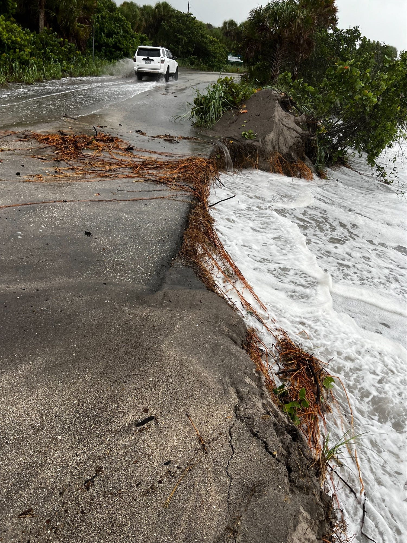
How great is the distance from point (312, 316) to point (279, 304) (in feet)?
0.98

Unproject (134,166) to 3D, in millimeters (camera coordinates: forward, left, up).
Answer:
(4902, 913, 1379)

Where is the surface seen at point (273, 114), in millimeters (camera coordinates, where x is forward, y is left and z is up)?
(7902, -1484, 3333)

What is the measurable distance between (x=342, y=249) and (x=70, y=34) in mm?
18090

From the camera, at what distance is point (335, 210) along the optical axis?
253 inches

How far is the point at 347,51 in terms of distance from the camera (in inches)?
508

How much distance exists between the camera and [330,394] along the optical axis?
98.2 inches

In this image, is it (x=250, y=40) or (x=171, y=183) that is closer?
(x=171, y=183)

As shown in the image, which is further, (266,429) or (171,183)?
(171,183)

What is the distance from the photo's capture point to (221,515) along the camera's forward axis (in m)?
1.32

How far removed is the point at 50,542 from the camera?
118cm

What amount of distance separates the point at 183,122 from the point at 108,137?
2.65 meters

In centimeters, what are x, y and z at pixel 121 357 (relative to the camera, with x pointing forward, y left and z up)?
(192, 42, -44)

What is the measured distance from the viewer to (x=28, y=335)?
203cm

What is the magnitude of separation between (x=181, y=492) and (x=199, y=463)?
0.14 m

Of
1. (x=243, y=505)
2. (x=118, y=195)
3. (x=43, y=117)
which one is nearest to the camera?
(x=243, y=505)

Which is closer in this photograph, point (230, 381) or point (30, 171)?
point (230, 381)

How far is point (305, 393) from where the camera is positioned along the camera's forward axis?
2.29 metres

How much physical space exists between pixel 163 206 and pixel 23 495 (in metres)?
2.98

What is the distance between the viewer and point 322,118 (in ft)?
29.9

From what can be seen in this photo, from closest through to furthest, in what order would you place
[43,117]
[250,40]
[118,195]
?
[118,195] < [43,117] < [250,40]

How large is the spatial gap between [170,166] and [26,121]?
10.8ft

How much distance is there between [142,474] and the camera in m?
1.40
